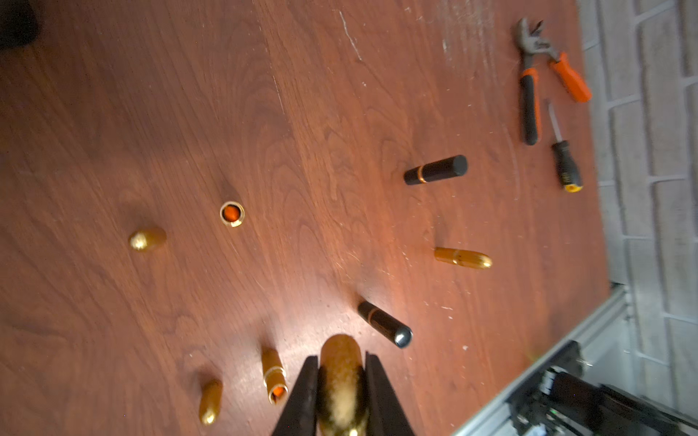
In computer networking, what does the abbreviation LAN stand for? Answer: Local area network
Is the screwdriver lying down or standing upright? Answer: Lying down
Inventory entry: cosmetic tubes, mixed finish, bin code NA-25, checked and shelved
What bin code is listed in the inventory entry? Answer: NA-25
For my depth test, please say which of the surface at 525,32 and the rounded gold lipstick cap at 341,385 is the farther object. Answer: the surface at 525,32
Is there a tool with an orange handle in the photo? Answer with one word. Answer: Yes
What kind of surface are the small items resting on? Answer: A reddish-brown wood-grain tabletop
